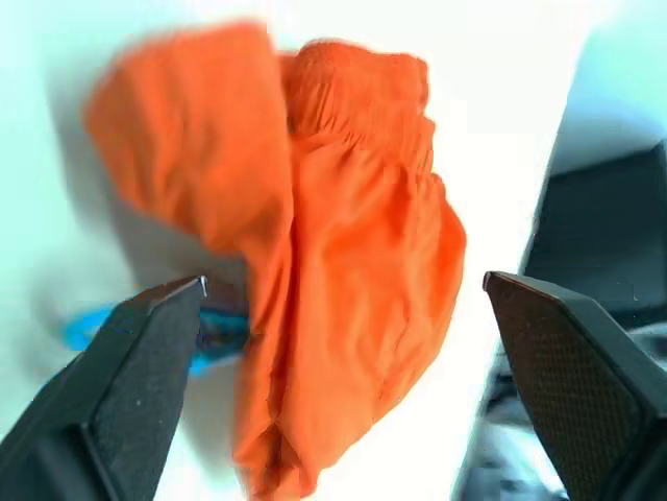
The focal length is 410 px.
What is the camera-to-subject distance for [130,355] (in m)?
0.065

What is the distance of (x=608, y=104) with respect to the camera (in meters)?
0.823

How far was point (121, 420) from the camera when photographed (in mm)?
61

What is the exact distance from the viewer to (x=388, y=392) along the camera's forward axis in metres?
0.188

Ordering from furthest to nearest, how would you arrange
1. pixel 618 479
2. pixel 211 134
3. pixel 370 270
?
1. pixel 370 270
2. pixel 211 134
3. pixel 618 479

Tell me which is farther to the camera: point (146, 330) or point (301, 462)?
point (301, 462)

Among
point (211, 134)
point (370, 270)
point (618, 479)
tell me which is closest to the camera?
point (618, 479)

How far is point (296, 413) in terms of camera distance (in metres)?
0.127

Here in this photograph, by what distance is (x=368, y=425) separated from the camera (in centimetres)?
16.8

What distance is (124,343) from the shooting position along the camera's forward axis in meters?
0.066

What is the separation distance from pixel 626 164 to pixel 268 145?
0.944 metres

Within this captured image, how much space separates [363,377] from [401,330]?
0.099ft

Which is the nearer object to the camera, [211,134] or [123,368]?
[123,368]

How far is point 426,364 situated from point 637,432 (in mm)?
161

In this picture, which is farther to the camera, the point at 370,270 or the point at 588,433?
the point at 370,270

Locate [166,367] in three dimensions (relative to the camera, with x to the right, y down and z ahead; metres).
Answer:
(-0.031, 0.022, 0.078)

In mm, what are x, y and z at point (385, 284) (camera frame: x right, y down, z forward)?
(23, 13, 165)

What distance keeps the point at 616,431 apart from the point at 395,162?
0.433 ft

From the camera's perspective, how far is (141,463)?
6.7cm

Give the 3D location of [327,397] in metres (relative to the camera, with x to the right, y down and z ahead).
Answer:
(0.000, 0.050, 0.140)

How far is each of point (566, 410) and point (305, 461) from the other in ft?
0.308

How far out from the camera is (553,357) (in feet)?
0.246

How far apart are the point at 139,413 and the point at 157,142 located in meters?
0.070
